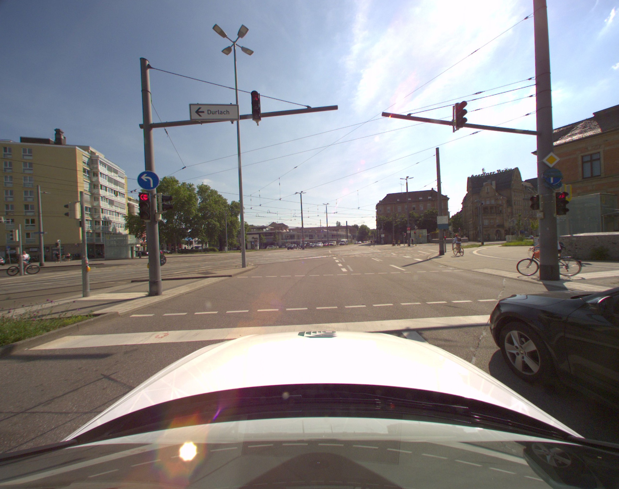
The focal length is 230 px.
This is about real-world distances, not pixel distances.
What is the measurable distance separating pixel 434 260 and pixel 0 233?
7326 centimetres

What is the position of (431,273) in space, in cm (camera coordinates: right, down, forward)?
(572, 145, 1123)

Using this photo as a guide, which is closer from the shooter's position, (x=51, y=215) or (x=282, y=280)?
(x=282, y=280)

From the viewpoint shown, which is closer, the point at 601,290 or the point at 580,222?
the point at 601,290

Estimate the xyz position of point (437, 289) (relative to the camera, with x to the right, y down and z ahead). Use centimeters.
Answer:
(391, 146, 735)

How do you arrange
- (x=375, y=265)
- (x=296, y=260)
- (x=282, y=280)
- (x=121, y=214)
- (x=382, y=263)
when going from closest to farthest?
(x=282, y=280) → (x=375, y=265) → (x=382, y=263) → (x=296, y=260) → (x=121, y=214)

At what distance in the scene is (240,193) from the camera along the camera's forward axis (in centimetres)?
1464

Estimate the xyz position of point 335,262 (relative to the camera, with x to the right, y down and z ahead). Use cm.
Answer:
(174, 151, 1828)

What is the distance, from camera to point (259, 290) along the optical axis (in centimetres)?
765

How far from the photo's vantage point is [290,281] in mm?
9605

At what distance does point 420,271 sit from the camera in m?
12.0

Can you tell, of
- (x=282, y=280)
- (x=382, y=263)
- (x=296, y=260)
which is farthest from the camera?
(x=296, y=260)

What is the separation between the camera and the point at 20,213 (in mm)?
44580

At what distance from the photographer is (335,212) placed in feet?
106

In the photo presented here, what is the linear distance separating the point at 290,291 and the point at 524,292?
5.88 m

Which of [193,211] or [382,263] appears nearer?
[382,263]

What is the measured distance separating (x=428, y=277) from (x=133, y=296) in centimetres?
1095

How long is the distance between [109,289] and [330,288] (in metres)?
8.63

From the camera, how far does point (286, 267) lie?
15.5 metres

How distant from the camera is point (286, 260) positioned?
69.9 feet

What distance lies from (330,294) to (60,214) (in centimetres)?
6492

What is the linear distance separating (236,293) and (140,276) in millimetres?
8929

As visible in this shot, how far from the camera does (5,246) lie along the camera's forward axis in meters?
44.0
